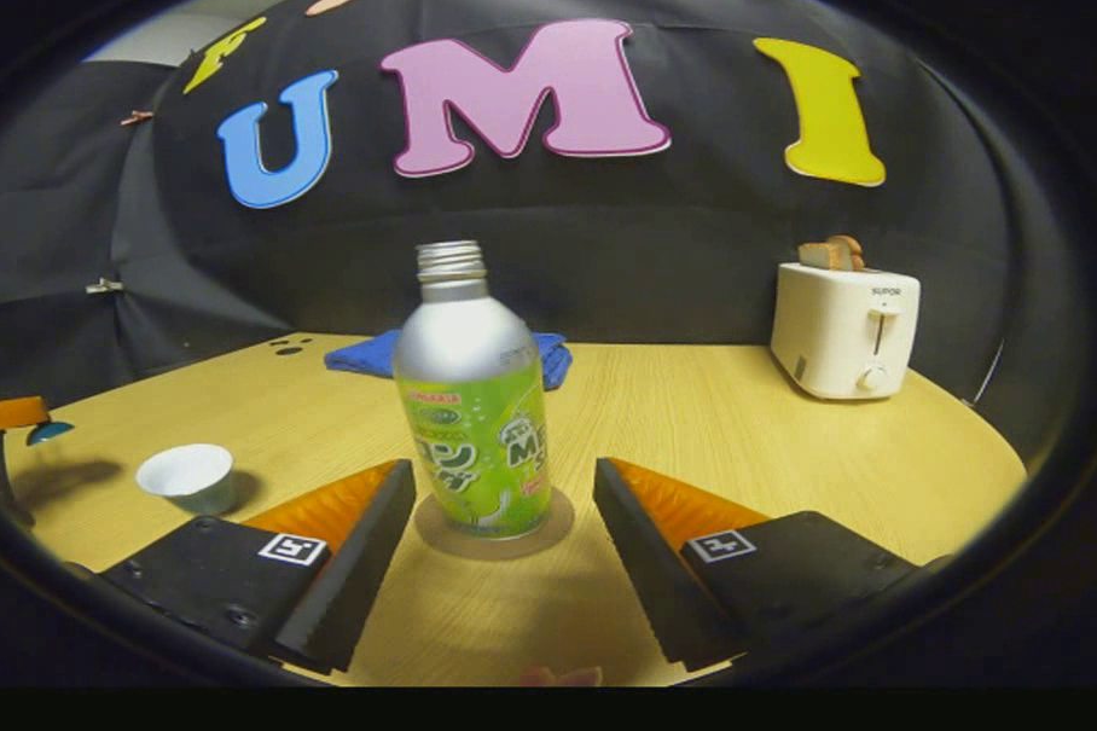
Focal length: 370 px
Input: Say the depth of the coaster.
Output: Roughly 18.6 centimetres.
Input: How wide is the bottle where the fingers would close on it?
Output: Approximately 6.1 centimetres.
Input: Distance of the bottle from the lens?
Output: Somewhere near 14.1 centimetres.
